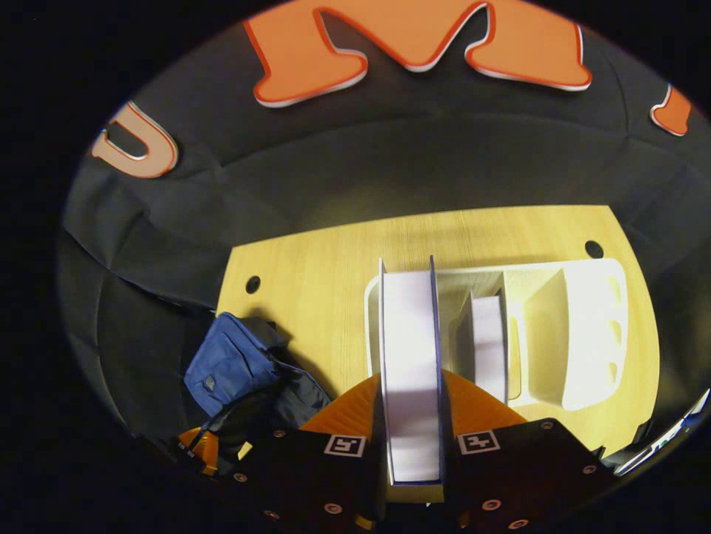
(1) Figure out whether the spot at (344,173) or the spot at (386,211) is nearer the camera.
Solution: spot at (344,173)
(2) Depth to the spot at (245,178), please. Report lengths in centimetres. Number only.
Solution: 36.7
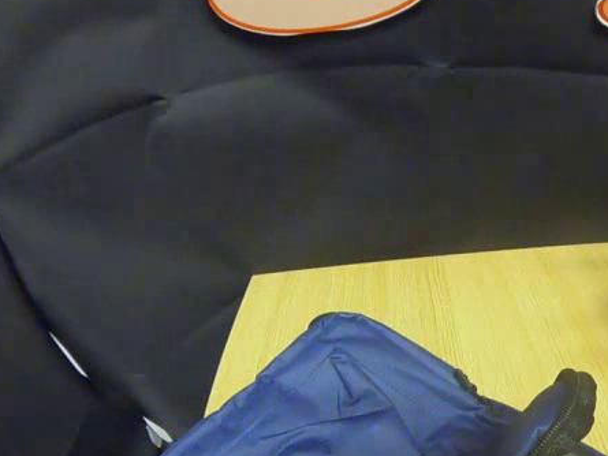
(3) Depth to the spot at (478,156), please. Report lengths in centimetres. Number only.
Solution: 52.1
